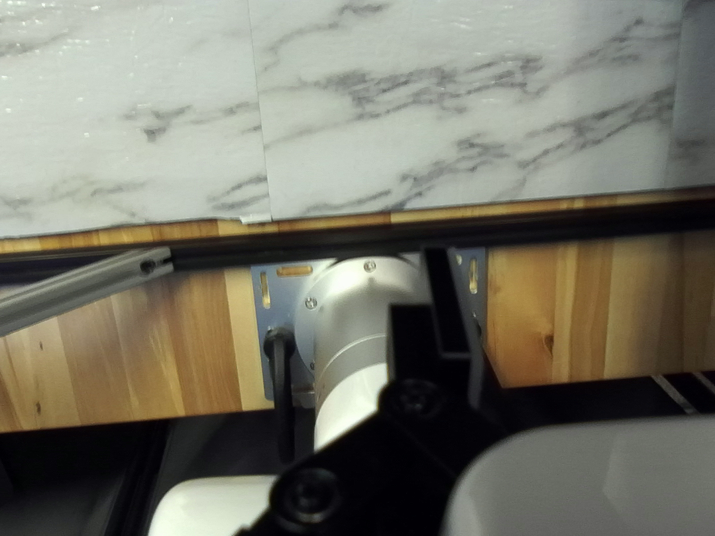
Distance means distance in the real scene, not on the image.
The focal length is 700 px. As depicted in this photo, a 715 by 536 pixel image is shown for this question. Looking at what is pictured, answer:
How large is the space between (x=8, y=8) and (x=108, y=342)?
0.26 m

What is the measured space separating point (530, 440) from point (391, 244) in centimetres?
46.5

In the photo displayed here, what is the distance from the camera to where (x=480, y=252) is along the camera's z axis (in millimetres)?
558

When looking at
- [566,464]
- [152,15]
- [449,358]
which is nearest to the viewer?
[566,464]

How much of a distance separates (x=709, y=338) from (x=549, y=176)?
213 mm

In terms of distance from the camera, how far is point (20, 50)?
0.48m

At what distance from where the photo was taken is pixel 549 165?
53.4cm

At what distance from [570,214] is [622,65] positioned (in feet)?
0.38

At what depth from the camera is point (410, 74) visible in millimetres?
501

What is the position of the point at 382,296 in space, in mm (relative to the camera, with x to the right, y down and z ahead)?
(17, 19, 479)

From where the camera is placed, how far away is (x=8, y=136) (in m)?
0.50

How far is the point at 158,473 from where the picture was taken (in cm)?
106.4

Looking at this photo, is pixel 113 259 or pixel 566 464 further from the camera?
pixel 113 259

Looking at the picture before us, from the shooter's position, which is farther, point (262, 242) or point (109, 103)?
point (262, 242)

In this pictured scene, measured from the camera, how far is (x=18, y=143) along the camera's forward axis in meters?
0.50

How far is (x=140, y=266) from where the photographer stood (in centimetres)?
51.3

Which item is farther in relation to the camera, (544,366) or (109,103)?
(544,366)

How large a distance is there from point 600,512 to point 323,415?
348mm

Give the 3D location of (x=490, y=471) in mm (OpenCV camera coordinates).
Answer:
(15, 22, 77)

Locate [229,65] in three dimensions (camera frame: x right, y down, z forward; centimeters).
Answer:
(-9.0, -14.3, 49.0)

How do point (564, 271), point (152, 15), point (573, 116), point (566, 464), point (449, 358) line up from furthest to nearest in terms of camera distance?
point (564, 271) > point (573, 116) > point (152, 15) > point (449, 358) > point (566, 464)

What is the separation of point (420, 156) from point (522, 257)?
12.1 centimetres

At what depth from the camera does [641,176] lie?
541mm
